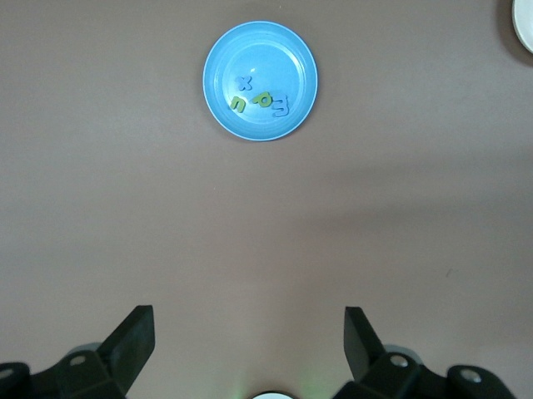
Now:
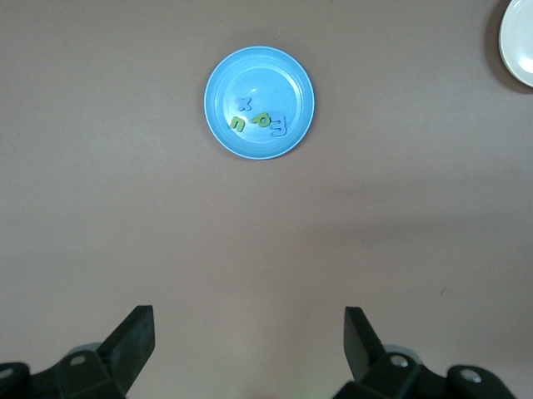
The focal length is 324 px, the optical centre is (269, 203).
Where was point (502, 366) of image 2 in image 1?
[506, 345]
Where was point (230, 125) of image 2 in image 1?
[230, 105]
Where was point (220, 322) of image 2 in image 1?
[224, 306]
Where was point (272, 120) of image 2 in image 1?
[274, 100]
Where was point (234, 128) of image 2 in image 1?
[234, 109]
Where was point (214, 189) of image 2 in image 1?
[215, 172]
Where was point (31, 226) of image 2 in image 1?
[29, 213]
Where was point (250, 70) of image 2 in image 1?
[250, 47]
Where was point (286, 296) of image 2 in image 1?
[290, 280]
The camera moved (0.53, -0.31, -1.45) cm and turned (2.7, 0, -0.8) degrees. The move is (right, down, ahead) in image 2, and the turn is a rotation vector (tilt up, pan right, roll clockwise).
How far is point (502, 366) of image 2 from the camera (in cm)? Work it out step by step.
Match in image 1: (506, 345)
Lens distortion: small
Corrected for the turn = (506, 345) rotated by (-2.7, 0, 0.8) degrees = (509, 367)
Disparity in x = 509 − 502 = 7 px, too small to triangulate
Depth ≈ 67.5 cm
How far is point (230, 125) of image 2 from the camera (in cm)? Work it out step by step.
Match in image 1: (230, 105)
Lens distortion: small
Corrected for the turn = (230, 105) rotated by (-2.7, 0, 0.8) degrees = (232, 121)
Disparity in y = 121 − 125 = -4 px, too small to triangulate
Depth ≈ 60.5 cm
